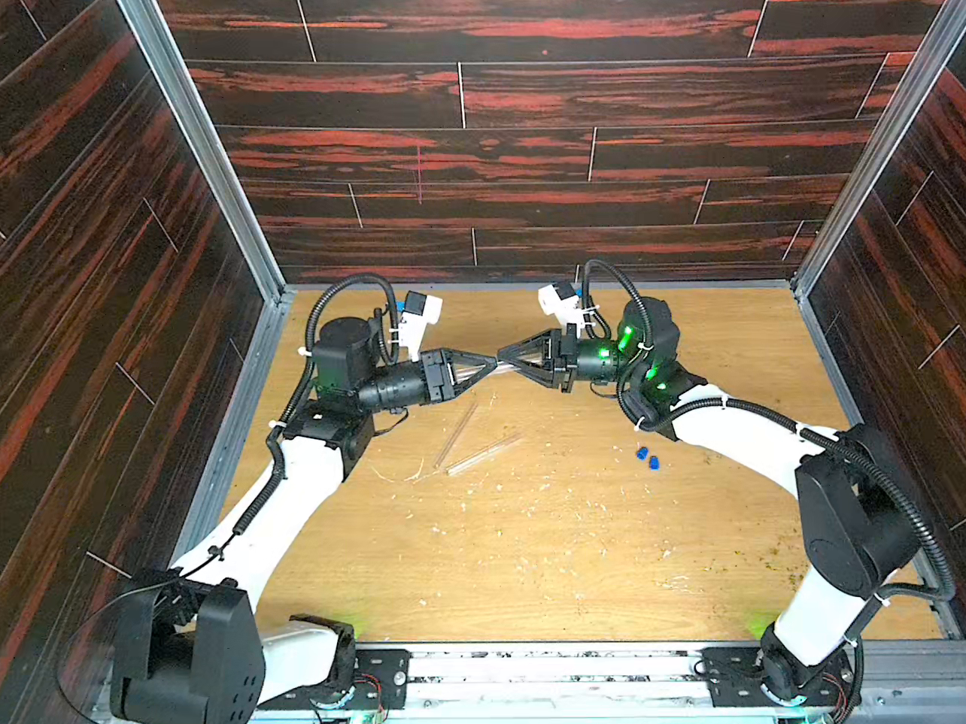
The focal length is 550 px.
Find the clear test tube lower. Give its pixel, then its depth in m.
(512, 442), 0.978 m
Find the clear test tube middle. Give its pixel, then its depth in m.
(469, 414), 1.010 m
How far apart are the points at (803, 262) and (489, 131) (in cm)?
74.5
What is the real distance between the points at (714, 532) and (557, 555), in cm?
25.7
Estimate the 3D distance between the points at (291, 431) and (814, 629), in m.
0.605
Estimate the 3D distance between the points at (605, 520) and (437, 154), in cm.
68.8
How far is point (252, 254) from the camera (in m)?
1.153
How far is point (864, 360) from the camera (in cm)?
104.6
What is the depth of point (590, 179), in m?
1.026
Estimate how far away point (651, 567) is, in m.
0.849
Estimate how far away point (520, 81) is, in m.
0.880
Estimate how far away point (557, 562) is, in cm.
85.1
